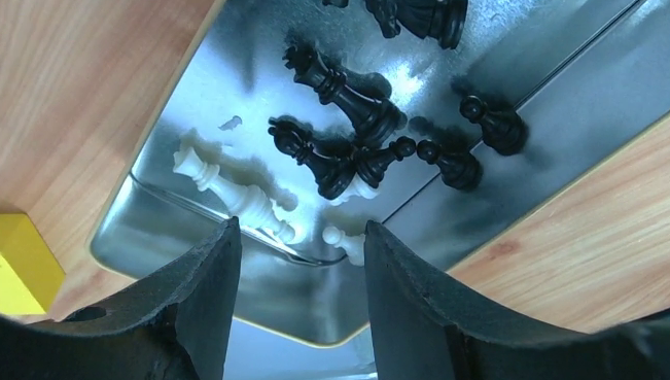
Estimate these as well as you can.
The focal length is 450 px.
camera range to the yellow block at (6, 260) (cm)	19.3
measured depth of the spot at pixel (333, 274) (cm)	22.2
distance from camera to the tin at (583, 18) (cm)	15.4
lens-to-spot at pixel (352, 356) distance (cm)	29.9
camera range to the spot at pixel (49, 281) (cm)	22.4
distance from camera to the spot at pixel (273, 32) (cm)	15.1
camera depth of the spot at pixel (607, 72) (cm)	14.9
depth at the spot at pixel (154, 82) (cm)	16.4
